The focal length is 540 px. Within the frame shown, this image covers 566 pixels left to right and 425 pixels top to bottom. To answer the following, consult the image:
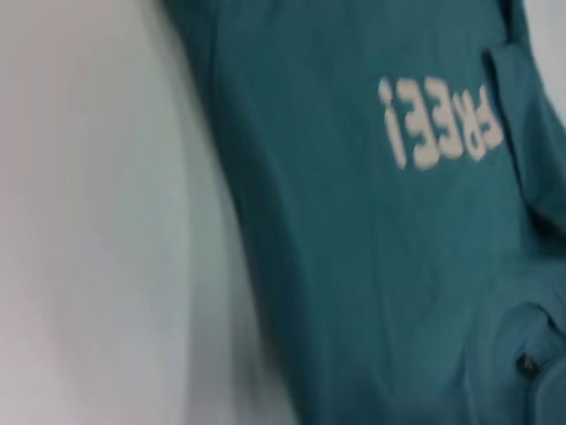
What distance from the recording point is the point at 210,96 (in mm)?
220

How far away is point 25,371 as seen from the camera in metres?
0.15

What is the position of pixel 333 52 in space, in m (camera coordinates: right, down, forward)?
(0.030, -0.088, 0.290)

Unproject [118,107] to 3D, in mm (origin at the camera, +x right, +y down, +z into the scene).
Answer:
(-55, -38, 189)

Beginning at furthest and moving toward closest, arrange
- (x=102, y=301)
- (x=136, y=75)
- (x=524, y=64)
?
(x=524, y=64) → (x=136, y=75) → (x=102, y=301)

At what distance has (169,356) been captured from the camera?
0.18m

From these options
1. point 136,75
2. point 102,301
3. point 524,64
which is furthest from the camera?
point 524,64

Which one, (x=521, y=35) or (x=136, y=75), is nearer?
(x=136, y=75)

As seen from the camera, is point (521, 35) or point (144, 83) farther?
point (521, 35)

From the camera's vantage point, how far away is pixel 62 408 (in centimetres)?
15.5

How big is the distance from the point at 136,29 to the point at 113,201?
68 mm

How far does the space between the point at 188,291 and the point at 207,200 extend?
0.04 metres

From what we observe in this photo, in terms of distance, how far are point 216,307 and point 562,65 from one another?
24.05 inches

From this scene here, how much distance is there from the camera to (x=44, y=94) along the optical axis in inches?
6.71

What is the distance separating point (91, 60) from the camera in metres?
0.18

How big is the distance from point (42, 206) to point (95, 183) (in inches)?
0.76

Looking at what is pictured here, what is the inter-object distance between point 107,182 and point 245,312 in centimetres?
7.3

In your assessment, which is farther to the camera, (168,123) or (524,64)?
(524,64)

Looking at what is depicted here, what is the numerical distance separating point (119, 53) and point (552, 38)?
0.61 metres

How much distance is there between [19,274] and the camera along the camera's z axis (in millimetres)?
154

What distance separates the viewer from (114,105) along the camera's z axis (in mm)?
188

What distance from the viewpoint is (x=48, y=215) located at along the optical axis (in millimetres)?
163

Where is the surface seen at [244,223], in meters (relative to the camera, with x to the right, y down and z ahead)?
(-0.013, 0.003, 0.221)
